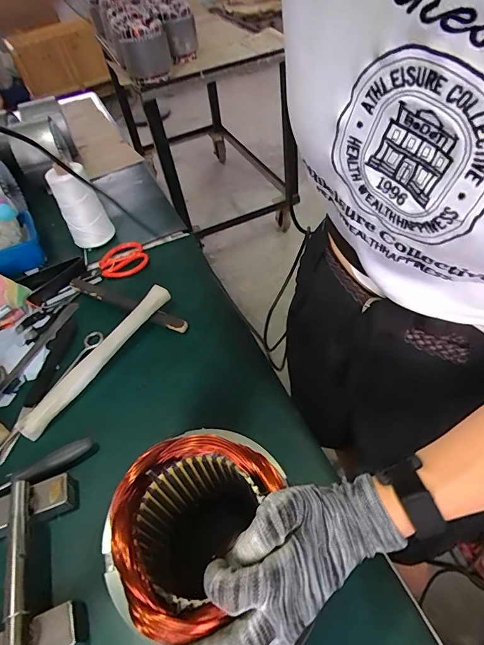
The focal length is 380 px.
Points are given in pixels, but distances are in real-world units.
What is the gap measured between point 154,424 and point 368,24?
1.614 feet

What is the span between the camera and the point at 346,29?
0.605ft

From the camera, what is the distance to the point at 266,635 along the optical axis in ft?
0.768

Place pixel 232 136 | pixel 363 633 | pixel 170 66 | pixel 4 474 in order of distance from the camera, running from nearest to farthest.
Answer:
pixel 363 633 → pixel 4 474 → pixel 170 66 → pixel 232 136

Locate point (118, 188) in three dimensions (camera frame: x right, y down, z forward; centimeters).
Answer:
(-31.4, -34.1, 95.2)

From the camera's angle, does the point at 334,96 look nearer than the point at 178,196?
Yes

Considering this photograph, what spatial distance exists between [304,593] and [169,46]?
5.487 ft

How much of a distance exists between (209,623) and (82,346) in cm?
48.2

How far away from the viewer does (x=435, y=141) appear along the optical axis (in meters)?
0.179

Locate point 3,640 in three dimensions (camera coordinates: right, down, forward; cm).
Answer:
(-22.7, 30.3, 35.8)

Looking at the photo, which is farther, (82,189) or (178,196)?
(178,196)

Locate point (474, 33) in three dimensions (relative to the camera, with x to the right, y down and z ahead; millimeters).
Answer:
(90, -112, 145)

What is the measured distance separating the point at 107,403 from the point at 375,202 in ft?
1.548

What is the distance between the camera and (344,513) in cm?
27.8

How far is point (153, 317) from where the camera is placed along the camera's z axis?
2.048 feet

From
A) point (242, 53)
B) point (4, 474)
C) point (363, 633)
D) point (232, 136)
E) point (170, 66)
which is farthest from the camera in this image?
point (232, 136)

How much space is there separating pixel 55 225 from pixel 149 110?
700mm

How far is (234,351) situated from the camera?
23.69 inches

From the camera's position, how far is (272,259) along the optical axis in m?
1.823

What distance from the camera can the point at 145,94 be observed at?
1.279 metres

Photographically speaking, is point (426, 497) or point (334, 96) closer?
point (334, 96)

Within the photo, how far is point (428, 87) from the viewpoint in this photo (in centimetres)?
16.7

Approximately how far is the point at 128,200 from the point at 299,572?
3.047 feet
